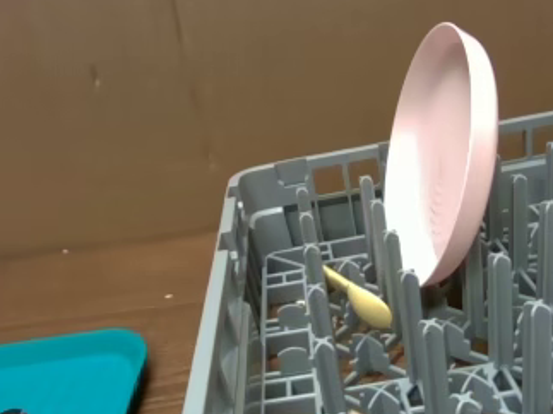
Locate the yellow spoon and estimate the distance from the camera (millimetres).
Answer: (355,296), 342 millimeters
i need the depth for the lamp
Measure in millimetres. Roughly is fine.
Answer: no lamp in view
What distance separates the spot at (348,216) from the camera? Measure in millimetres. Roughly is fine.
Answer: 510 millimeters
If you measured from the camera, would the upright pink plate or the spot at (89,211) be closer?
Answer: the upright pink plate
